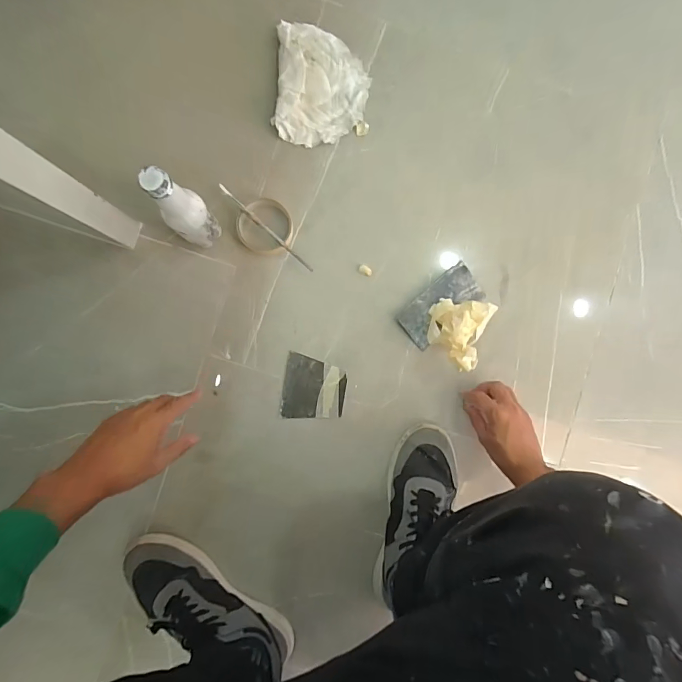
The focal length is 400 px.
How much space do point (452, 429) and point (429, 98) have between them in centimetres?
53.8

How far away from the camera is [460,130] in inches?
25.45

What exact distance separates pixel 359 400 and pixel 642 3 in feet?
2.69

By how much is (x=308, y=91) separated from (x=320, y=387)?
46.7 cm

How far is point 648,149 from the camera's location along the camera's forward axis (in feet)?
2.14

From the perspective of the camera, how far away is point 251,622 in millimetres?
548

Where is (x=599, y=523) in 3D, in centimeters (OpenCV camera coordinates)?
(14.4, 10.2, 22.0)

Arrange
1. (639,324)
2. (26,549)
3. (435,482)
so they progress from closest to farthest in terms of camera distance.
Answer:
(26,549) < (435,482) < (639,324)

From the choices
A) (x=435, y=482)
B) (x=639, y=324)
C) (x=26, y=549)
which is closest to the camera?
(x=26, y=549)

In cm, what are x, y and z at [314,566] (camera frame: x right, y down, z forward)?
(-4.2, 35.4, 62.1)

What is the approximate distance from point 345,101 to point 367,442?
0.55m

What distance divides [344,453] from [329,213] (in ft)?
1.26

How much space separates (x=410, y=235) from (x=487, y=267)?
13.8 centimetres

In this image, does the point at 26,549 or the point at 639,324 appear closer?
the point at 26,549

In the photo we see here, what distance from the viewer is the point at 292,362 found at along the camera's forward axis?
630 mm

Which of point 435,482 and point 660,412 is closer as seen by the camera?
point 435,482

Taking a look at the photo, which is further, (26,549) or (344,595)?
(344,595)

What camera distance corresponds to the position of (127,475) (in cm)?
43.7

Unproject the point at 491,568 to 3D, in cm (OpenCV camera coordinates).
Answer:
(10.0, 15.1, 26.1)

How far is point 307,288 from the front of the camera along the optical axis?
2.063ft

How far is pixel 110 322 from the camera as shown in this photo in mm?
621

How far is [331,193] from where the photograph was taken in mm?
640

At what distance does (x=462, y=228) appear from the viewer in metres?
0.65
